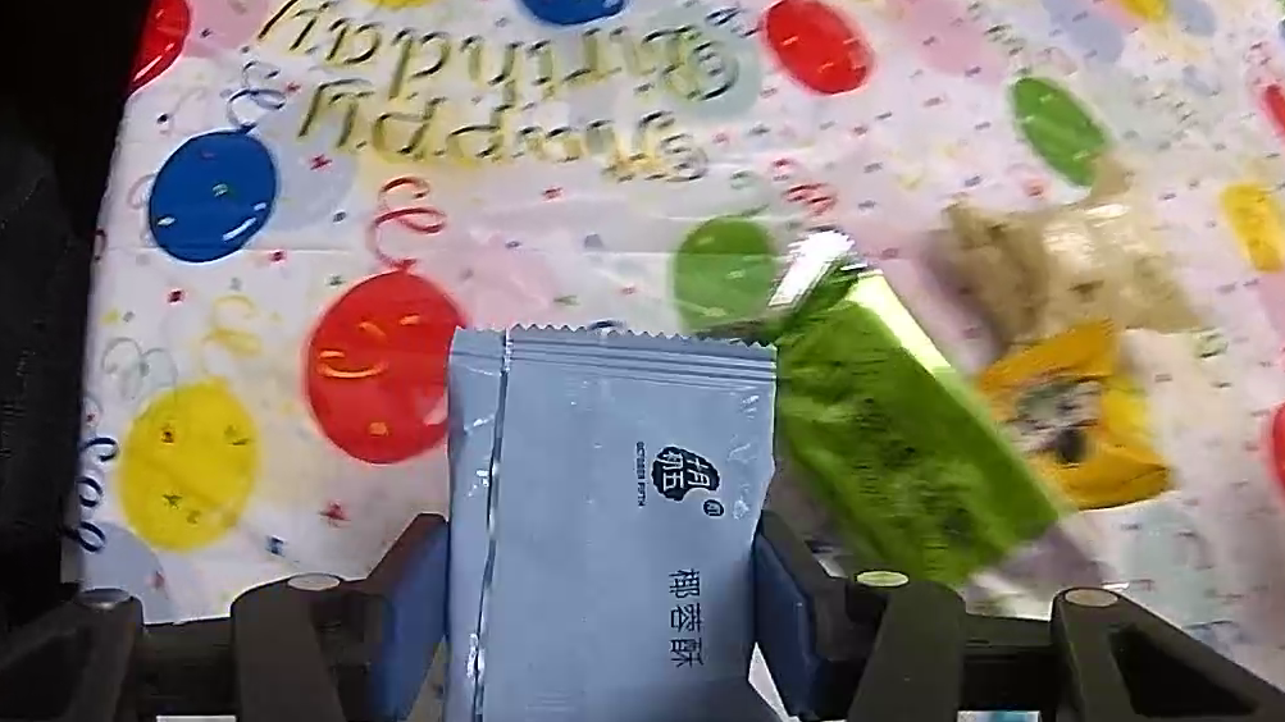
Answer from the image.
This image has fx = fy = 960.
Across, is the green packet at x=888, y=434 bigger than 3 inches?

No.

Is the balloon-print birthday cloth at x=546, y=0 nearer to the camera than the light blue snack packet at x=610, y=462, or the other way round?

The light blue snack packet is in front.

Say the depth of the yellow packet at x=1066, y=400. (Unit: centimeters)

The yellow packet at x=1066, y=400 sits about 24.0 centimeters away.

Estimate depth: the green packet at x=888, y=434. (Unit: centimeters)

22.0 centimeters or so.

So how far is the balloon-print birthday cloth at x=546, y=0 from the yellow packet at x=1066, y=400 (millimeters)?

Somewhere around 209 millimeters.

